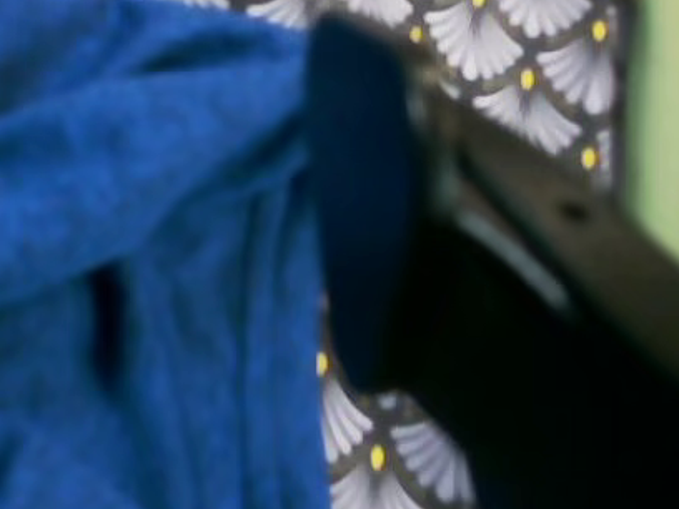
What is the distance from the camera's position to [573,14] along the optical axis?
29.6 centimetres

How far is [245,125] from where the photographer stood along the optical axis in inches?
7.69

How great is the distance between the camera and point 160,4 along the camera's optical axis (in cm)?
21.7

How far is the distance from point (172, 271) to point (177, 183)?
36mm

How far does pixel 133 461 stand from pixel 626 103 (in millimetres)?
186

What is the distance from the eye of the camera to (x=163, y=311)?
22.4 centimetres

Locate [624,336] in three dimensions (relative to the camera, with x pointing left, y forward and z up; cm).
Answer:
(-1.9, 7.2, -0.5)

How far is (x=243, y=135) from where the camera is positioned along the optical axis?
0.646ft

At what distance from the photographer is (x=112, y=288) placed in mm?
218

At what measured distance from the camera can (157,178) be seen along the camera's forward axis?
7.61 inches

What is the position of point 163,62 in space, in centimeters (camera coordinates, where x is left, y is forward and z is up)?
(4.1, 20.7, 4.5)

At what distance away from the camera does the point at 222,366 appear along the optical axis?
234 millimetres

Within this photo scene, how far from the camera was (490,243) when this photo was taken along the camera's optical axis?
84 mm

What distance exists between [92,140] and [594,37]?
17.6cm

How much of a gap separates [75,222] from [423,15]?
128 mm

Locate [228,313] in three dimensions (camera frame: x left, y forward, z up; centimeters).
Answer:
(2.9, 23.6, -1.5)

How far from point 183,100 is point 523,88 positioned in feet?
0.43
